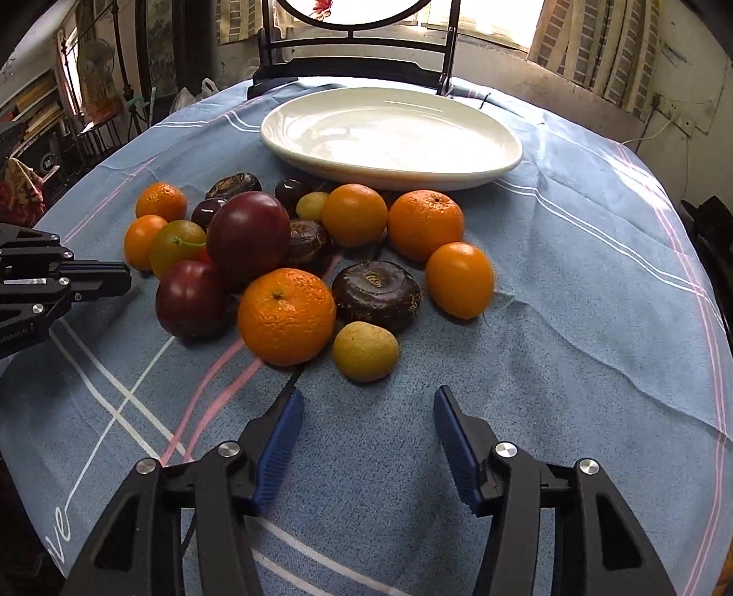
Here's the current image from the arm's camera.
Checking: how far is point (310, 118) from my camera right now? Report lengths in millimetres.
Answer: 295 millimetres from the camera.
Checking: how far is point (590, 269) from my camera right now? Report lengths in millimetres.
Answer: 180 millimetres from the camera.
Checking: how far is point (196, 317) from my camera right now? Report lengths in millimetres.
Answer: 121 millimetres from the camera.
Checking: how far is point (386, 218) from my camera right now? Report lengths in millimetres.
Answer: 161 millimetres from the camera.
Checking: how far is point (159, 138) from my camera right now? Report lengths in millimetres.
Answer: 329 millimetres from the camera.
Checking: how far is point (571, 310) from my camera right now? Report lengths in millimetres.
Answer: 157 millimetres from the camera.
